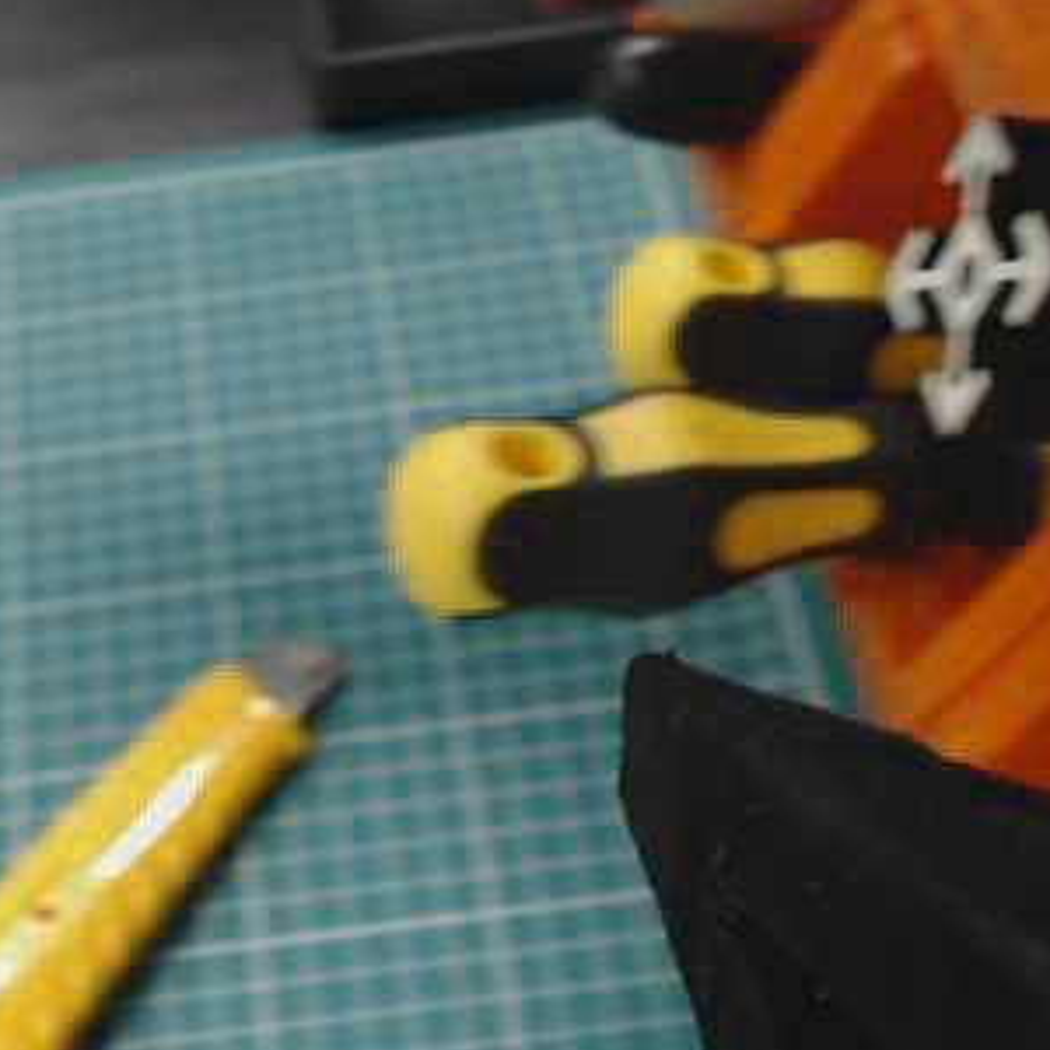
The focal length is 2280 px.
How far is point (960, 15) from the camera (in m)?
0.256
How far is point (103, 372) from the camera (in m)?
0.562
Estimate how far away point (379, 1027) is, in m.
0.451
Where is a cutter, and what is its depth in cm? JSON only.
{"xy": [106, 890], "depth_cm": 45.9}
